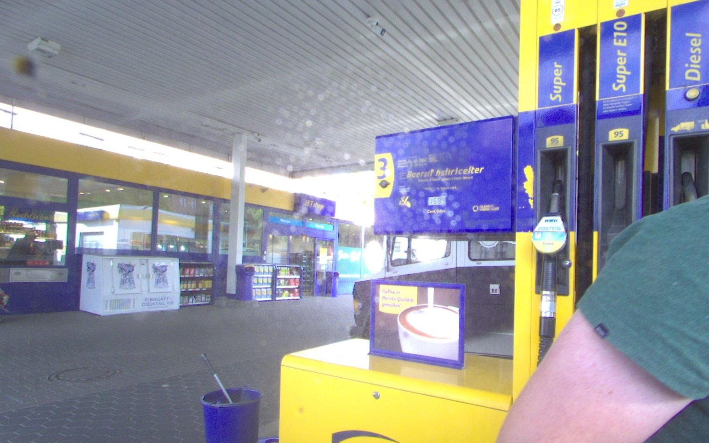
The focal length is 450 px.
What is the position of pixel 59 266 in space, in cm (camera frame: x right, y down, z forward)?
(-624, 94, 964)

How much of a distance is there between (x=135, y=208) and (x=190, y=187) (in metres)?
5.36

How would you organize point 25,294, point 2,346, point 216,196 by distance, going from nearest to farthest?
point 2,346 < point 25,294 < point 216,196

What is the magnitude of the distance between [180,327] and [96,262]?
2.46 m

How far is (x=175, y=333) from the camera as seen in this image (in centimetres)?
819

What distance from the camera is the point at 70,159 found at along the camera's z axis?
984cm

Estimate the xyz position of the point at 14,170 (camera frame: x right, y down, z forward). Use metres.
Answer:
(-7.28, -1.03, 9.91)

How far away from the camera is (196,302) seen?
38.6ft

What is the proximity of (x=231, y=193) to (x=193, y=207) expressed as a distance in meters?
3.06

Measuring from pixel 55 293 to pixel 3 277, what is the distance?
0.97 metres

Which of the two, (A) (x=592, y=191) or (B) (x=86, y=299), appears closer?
(A) (x=592, y=191)

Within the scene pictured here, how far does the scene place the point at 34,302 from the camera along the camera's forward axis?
9.25 m

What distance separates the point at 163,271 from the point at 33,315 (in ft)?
8.41

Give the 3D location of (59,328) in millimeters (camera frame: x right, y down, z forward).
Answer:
(-5101, 1792, 7832)

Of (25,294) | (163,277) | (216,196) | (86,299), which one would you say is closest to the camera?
(25,294)

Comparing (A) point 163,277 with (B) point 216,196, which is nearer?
(A) point 163,277

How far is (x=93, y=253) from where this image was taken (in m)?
10.2

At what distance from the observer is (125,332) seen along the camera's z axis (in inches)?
313

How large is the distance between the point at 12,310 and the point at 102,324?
6.64 ft

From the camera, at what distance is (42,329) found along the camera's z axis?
25.0ft

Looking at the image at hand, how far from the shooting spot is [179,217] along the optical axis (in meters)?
17.7

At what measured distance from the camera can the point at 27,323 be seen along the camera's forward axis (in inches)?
318

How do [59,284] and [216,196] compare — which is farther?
[216,196]
